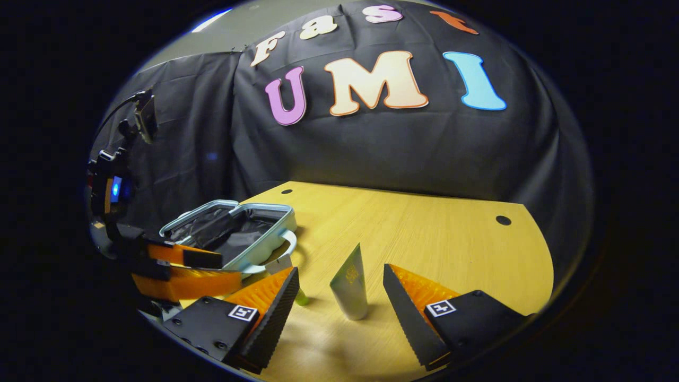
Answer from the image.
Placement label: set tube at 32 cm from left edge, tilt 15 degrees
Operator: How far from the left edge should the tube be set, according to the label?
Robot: 32 cm
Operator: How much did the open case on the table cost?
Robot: The photo can't tell me that.
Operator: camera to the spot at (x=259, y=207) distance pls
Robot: 49.6 cm
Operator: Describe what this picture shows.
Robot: A fisheye view shows a gripper with black and orange fingers near a tube on a wooden table, with an open light blue case to the left and colorful letters on a black curtain behind.
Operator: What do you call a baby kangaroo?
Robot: A joey
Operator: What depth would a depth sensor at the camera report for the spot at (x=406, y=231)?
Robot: 38.9 cm
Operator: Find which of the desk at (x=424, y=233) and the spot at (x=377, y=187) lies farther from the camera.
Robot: the spot at (x=377, y=187)
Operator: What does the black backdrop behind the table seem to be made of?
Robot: It seems to be made of fabric, hanging in folds like a curtain.
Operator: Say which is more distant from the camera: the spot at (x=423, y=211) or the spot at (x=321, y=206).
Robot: the spot at (x=321, y=206)
